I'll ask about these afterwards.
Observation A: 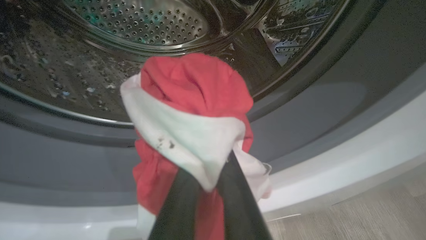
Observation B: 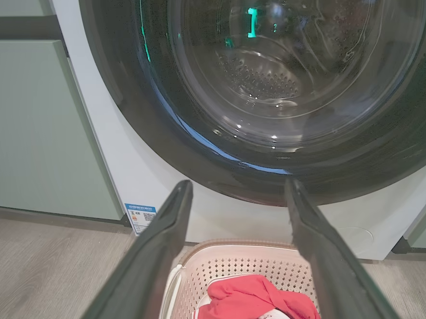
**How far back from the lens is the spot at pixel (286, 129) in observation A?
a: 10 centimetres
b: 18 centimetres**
b: 18 centimetres

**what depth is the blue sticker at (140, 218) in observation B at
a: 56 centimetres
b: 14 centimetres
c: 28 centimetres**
a: 56 centimetres

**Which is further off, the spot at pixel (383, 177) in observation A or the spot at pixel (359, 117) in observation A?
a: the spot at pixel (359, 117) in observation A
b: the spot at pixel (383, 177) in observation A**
b: the spot at pixel (383, 177) in observation A

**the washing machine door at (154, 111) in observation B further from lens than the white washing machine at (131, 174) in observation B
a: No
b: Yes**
a: No

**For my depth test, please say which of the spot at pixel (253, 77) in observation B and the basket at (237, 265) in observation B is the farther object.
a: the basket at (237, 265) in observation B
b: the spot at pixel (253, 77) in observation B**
a: the basket at (237, 265) in observation B

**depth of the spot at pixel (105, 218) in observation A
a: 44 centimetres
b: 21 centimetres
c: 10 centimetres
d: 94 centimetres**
b: 21 centimetres

